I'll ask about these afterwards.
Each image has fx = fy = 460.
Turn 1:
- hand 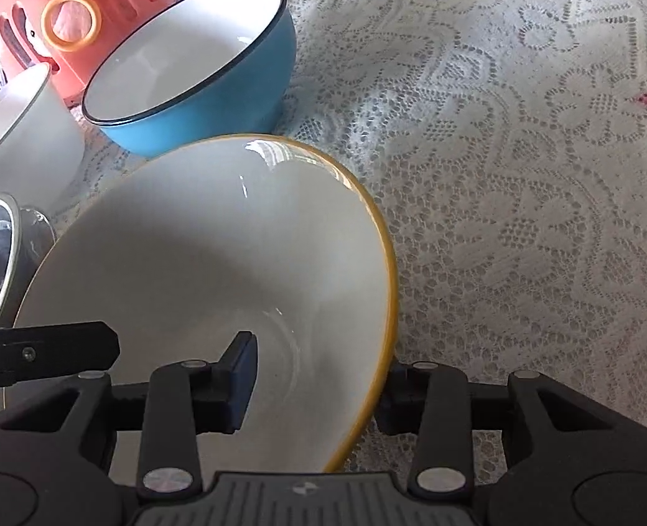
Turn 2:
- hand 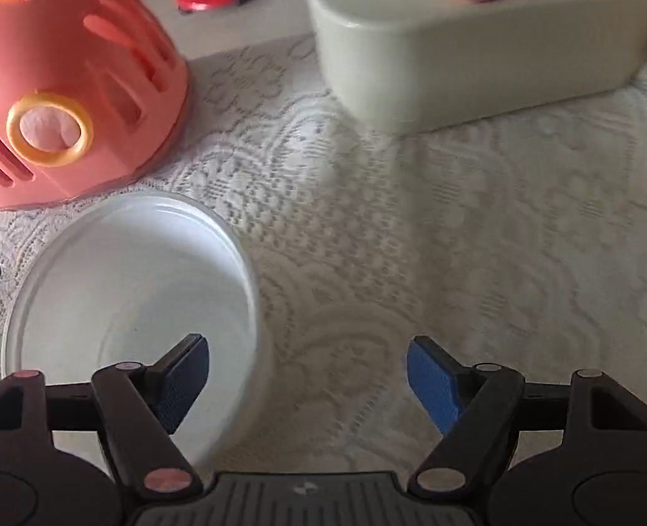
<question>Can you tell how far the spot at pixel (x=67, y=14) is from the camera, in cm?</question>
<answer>22.3</answer>
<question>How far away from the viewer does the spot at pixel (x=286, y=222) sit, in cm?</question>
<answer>29.3</answer>
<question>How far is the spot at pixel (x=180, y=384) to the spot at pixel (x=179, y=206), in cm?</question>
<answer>12.5</answer>
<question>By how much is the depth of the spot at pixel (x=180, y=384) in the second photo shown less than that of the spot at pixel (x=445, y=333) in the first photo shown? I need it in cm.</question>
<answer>6.8</answer>
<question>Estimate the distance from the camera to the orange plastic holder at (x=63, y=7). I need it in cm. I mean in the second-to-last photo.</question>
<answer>32.6</answer>
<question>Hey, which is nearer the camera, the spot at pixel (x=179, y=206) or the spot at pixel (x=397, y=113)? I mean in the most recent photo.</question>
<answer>spot at pixel (x=179, y=206)</answer>
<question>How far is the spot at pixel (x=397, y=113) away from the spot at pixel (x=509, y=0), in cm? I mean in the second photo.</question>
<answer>10.2</answer>
